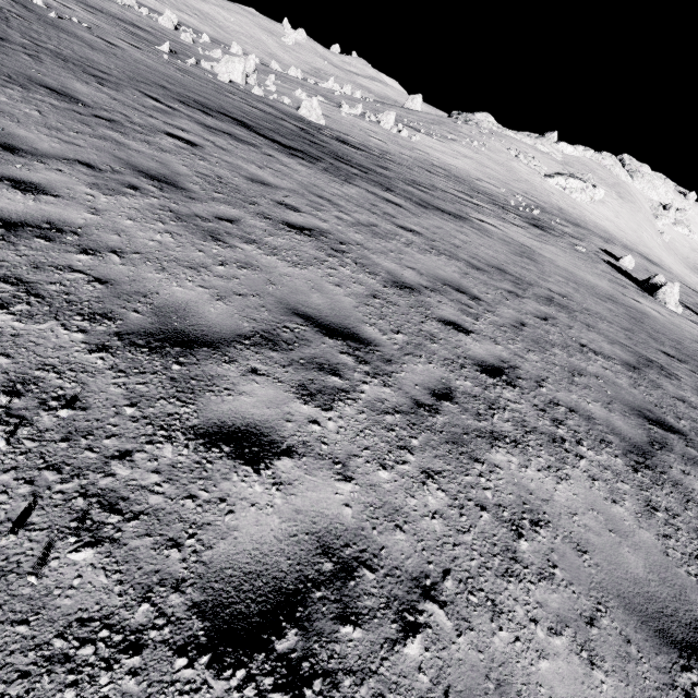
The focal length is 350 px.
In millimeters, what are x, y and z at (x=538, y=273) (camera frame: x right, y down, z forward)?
(6765, -2710, 12477)

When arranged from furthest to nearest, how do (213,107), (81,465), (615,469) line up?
(213,107)
(615,469)
(81,465)

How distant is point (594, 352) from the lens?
7.52 m

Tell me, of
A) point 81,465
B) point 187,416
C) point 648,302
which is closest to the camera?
point 81,465

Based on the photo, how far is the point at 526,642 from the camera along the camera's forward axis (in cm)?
217

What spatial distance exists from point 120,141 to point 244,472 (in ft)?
22.5

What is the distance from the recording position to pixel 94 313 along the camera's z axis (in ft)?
9.39

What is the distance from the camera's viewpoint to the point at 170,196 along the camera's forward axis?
522 centimetres

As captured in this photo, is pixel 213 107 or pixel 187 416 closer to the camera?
pixel 187 416

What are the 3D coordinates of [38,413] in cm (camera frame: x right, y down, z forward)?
(-186, 39, 209)

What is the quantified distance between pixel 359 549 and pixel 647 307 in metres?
20.8

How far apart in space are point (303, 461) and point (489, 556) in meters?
1.51

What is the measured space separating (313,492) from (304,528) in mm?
253

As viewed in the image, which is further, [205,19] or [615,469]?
[205,19]

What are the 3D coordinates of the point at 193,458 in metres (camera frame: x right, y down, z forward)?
(-1.00, 0.71, 2.25)

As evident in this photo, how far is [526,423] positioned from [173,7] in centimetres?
9592

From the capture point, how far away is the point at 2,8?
11.4 m

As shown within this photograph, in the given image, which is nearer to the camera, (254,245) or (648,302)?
(254,245)

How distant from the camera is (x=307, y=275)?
16.2ft

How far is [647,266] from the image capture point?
3148 cm

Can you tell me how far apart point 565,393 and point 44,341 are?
6.13 metres

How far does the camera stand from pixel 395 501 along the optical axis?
2592 millimetres

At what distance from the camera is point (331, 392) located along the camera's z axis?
3234 millimetres
